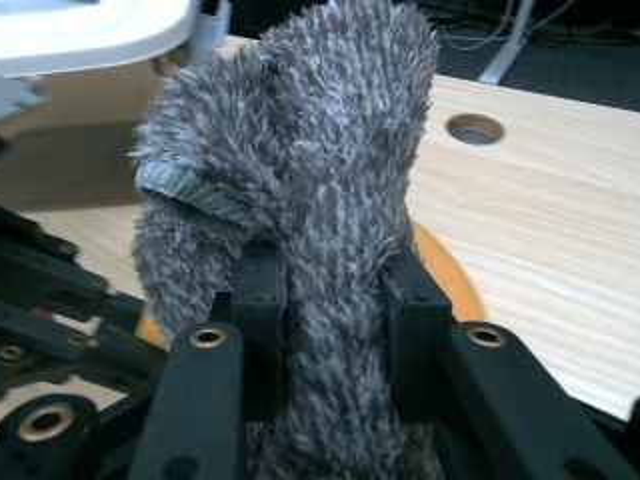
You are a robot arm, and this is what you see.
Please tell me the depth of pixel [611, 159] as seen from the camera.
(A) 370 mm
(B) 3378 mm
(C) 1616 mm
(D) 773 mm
A
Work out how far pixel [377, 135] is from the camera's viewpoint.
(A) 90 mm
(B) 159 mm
A
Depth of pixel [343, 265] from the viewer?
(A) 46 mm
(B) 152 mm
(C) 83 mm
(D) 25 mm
C
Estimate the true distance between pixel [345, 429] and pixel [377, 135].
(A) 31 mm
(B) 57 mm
B
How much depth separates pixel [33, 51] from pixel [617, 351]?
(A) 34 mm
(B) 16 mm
A
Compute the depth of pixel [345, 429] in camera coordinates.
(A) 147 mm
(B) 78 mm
B
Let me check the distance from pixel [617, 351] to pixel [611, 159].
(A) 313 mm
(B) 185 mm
B
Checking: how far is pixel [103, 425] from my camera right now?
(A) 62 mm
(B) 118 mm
A
